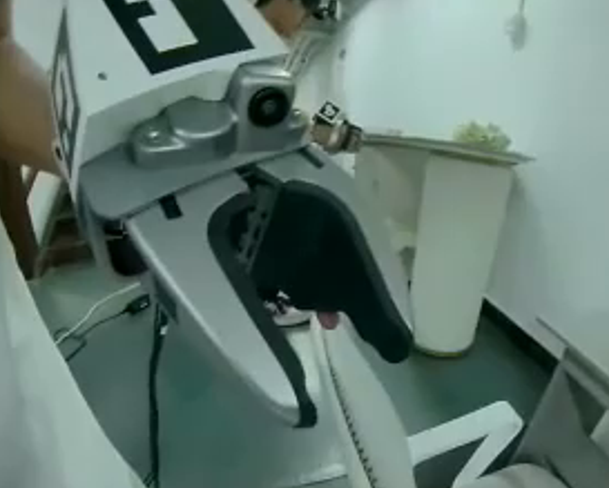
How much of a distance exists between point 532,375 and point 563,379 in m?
0.54

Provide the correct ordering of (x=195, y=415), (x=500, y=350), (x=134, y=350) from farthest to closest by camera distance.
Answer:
(x=134, y=350), (x=500, y=350), (x=195, y=415)

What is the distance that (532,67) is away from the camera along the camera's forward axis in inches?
46.76

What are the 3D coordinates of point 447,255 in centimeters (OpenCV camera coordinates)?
(46.9, 2.0, 108.9)

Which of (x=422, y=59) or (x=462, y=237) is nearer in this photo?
(x=462, y=237)

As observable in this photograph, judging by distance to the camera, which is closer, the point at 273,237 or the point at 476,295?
the point at 273,237

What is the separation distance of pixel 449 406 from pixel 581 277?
0.64m

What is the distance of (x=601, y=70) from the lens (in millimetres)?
849

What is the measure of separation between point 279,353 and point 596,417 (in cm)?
113.5

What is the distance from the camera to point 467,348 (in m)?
1.19

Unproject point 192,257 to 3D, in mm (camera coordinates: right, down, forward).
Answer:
(-39, 4, 125)

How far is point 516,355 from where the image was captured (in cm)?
112.7

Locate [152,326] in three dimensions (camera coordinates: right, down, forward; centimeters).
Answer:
(-70.1, 33.4, 156.0)

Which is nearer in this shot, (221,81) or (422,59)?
(221,81)

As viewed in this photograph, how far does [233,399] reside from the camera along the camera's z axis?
1.07 meters

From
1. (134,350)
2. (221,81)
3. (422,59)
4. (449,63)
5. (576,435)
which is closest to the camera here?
(221,81)

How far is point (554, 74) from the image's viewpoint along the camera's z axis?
1065 millimetres

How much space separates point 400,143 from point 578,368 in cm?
100.4

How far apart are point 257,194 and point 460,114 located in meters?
1.90

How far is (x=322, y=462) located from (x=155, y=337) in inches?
37.30

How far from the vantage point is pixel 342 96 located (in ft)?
14.80

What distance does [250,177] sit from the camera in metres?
0.16

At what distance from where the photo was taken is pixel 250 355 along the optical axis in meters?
0.11
